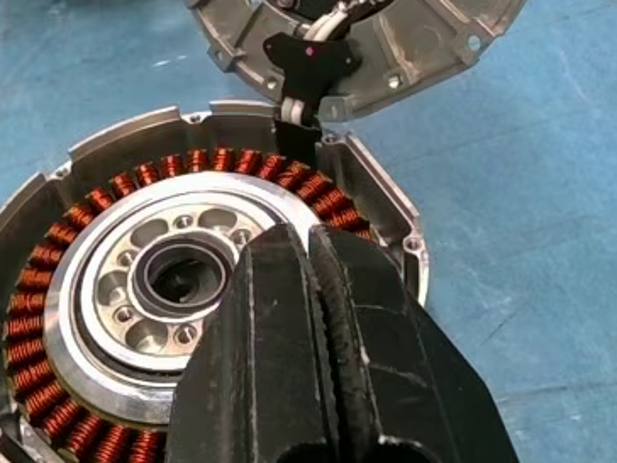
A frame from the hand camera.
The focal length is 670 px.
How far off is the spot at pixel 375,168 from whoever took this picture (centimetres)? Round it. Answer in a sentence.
In this image, the depth of the spot at pixel 375,168 is roughly 14 cm.
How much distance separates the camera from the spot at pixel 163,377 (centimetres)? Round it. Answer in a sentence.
The spot at pixel 163,377 lies at roughly 12 cm from the camera.
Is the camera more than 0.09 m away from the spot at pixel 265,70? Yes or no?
Yes
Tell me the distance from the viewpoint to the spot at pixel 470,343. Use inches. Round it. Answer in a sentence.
Looking through the camera, the spot at pixel 470,343 is about 6 in away.
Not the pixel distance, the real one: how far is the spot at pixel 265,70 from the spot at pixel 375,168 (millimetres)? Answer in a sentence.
The direct distance between the spot at pixel 265,70 and the spot at pixel 375,168 works out to 38 mm.
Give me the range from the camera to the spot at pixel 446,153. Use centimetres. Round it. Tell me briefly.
The depth of the spot at pixel 446,153 is 19 cm.
